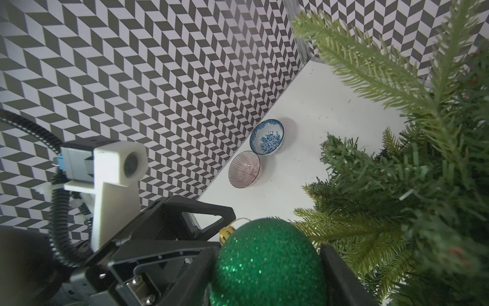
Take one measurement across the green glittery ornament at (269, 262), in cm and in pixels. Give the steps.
True span ~ 4.6 cm
Edges: (216, 262), (320, 262)
Span in pixels = 320 - 216 = 104 px
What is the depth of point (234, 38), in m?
0.532
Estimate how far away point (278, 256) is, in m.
0.070
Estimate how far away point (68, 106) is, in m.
0.383
